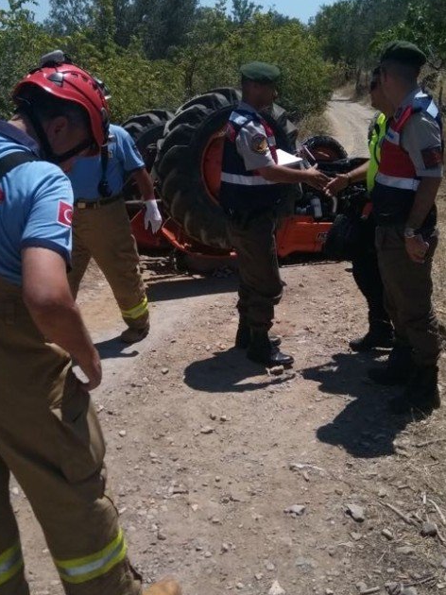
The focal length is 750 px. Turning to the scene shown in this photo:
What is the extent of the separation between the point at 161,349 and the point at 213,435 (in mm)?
1218

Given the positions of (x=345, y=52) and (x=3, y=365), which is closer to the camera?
(x=3, y=365)

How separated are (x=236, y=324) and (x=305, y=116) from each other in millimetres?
16168

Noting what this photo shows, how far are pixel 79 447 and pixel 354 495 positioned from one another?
5.36 feet

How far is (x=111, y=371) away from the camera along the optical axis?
4802mm

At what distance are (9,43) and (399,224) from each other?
4.87 meters

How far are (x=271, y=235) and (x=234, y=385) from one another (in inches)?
37.4

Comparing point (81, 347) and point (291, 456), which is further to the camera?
point (291, 456)

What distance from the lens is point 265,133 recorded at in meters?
4.35

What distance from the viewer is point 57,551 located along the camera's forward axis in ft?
7.62

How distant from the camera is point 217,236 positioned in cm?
622

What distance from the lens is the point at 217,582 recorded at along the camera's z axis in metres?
2.95

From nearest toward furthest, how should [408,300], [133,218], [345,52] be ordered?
1. [408,300]
2. [133,218]
3. [345,52]

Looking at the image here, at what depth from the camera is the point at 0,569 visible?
2.35m

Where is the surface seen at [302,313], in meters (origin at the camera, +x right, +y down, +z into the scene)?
(0.60, 0.12, 5.70)

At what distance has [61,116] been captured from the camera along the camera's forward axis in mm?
2206

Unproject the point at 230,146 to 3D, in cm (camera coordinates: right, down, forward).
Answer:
(4, -91, 448)

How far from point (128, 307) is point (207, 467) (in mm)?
1753

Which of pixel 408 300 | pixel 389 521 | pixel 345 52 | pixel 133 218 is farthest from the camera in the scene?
pixel 345 52

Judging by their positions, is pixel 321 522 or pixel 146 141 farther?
pixel 146 141

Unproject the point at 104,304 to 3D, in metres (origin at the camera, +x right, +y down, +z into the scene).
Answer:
(-0.99, 0.06, 6.20)

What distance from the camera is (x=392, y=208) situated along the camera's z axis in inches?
154

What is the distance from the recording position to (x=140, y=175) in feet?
16.4
